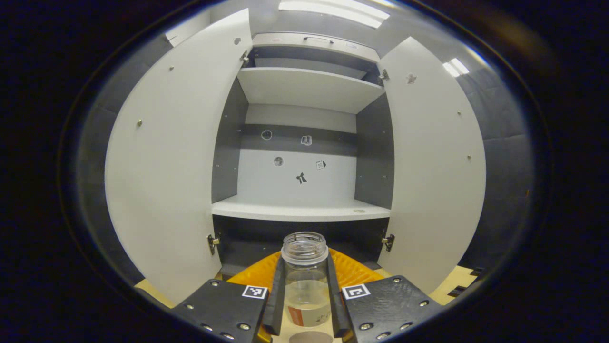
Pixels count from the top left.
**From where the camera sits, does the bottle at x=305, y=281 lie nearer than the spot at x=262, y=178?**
Yes.

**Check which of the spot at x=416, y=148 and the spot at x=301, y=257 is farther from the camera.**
spot at x=416, y=148

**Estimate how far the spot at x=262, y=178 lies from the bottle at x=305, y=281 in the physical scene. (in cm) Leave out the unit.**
55.6

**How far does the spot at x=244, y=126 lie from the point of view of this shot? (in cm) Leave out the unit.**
60.3

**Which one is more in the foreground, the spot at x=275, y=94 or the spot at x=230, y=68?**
spot at x=230, y=68

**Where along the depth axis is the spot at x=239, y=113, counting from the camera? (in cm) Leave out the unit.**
50.6

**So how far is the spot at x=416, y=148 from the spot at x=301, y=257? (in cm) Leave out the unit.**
37.4

